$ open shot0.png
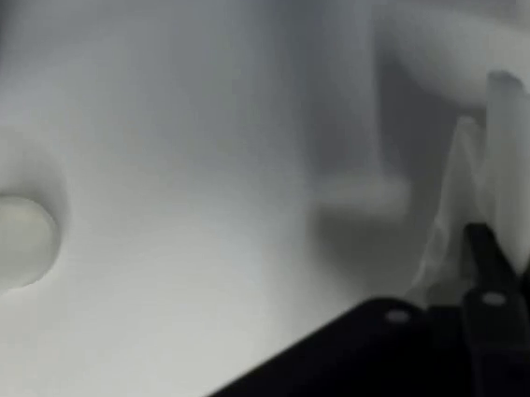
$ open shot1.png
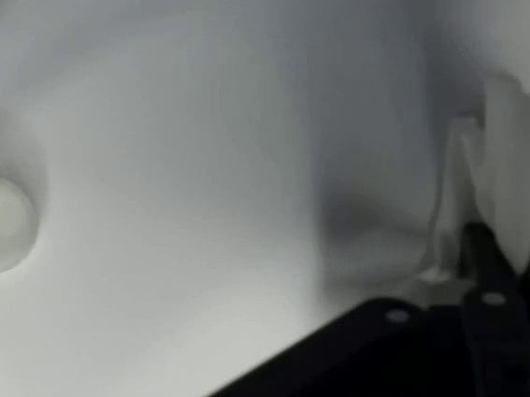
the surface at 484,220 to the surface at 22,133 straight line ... 11.8 cm.
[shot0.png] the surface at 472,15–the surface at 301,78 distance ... 5.1 cm.
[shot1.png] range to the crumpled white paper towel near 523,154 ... 15.4 cm.
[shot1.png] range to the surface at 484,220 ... 16.3 cm.
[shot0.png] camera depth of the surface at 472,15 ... 18.4 cm.
